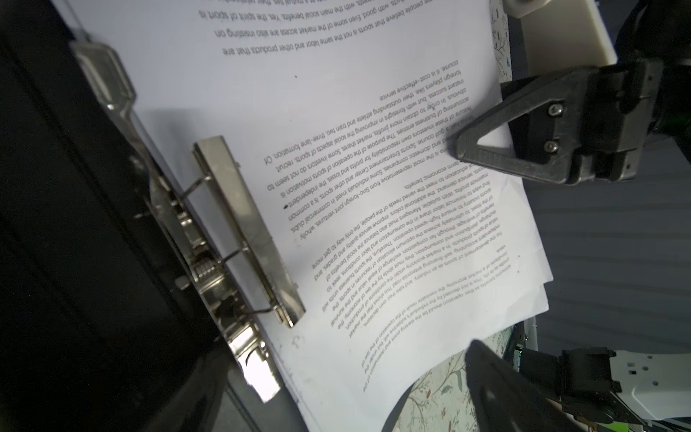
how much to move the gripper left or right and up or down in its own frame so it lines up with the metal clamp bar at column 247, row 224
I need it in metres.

0.034 to the left, then 0.046 up

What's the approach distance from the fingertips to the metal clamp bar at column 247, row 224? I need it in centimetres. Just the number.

1.5

